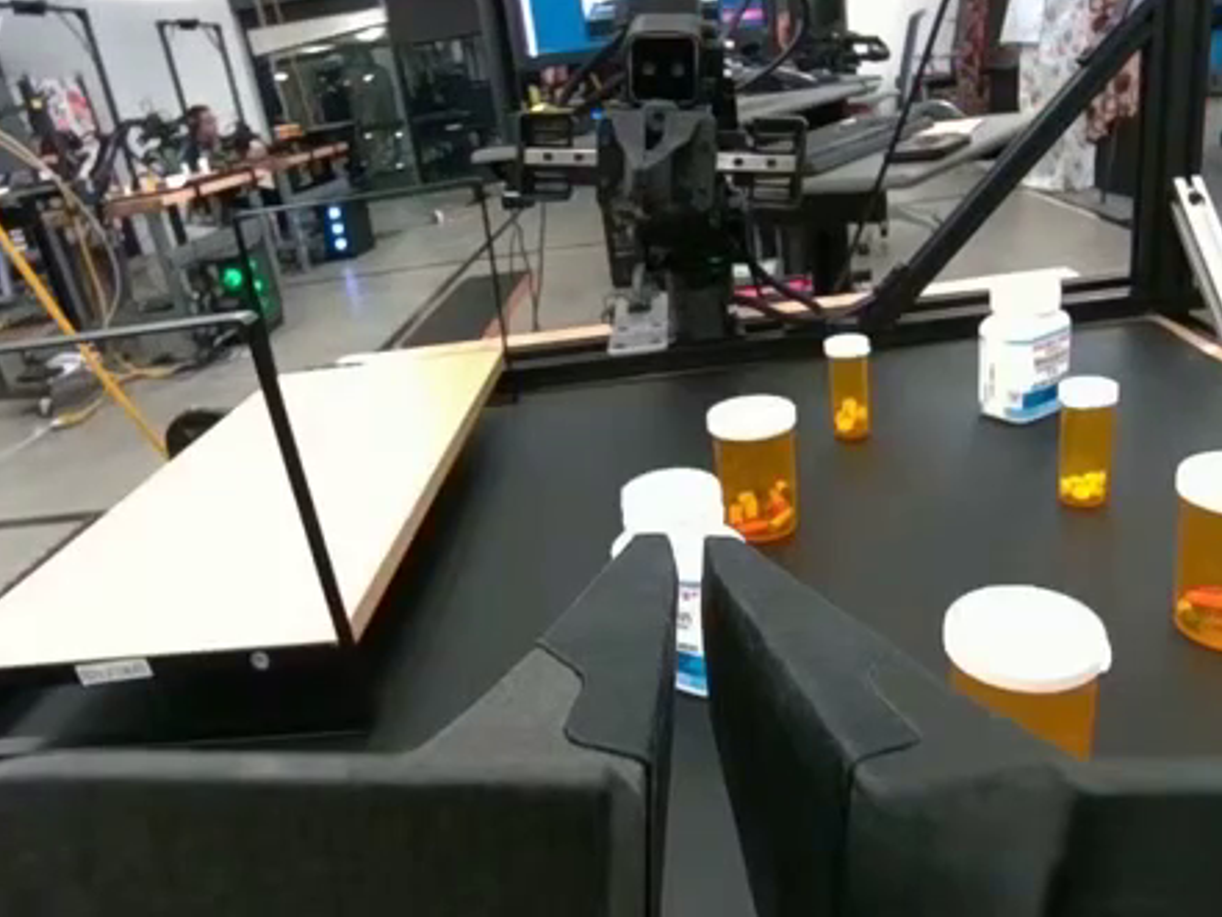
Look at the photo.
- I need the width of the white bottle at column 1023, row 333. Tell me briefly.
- The physical width of the white bottle at column 1023, row 333 comes out to 5.0 centimetres.
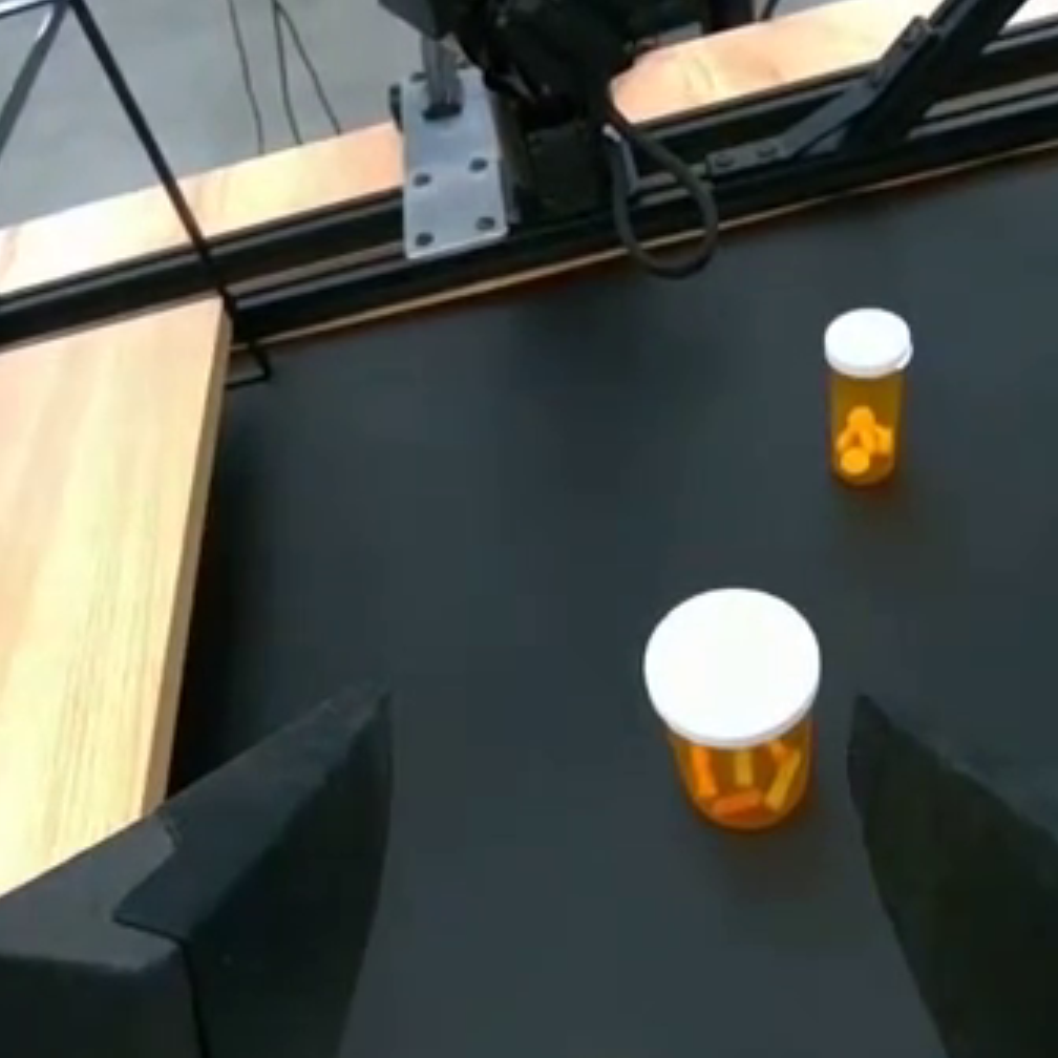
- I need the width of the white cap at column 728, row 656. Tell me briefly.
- The physical width of the white cap at column 728, row 656 comes out to 4.4 centimetres.
